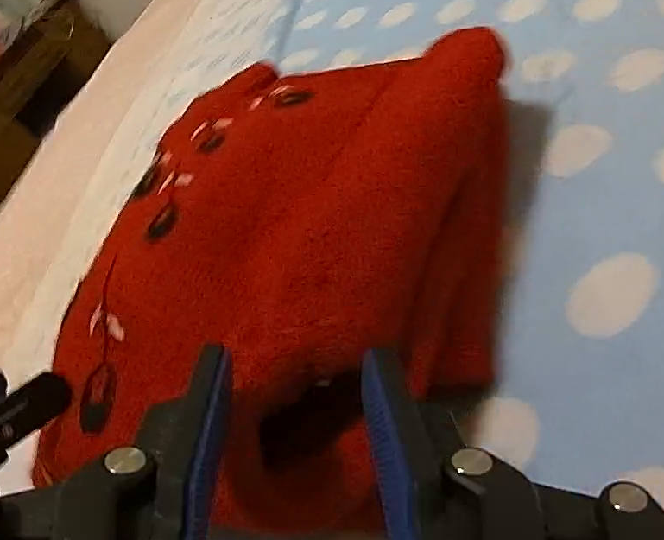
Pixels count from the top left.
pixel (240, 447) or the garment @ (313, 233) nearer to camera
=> pixel (240, 447)
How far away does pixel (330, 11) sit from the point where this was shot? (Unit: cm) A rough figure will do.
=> 44 centimetres
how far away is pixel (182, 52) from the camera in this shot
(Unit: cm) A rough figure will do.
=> 63 centimetres
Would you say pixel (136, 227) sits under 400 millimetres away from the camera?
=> yes
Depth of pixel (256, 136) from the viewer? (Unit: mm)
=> 231 millimetres
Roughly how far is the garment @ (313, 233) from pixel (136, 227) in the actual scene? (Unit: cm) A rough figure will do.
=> 11 centimetres
